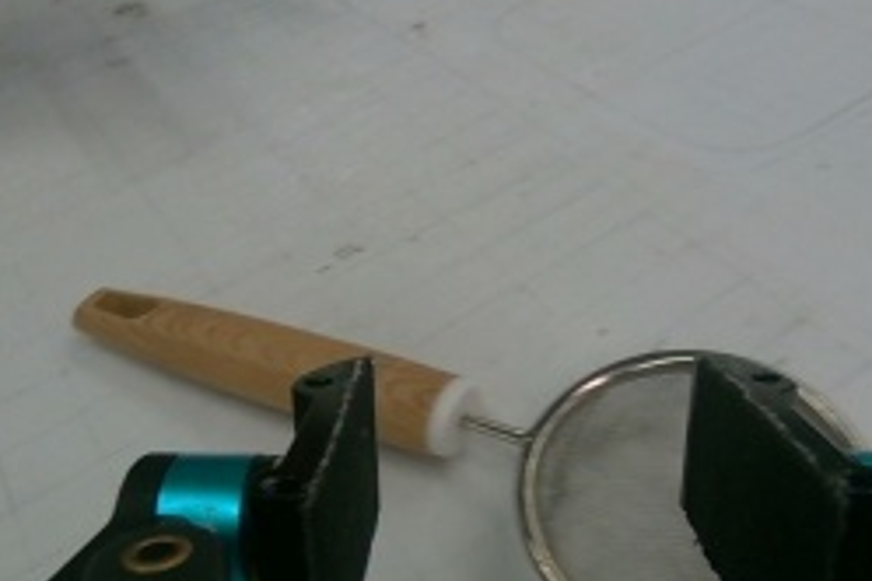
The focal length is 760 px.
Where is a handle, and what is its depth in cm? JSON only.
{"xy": [239, 355], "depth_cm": 18.7}
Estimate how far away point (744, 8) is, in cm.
29.8
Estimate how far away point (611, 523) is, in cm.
16.2
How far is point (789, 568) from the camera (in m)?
0.08
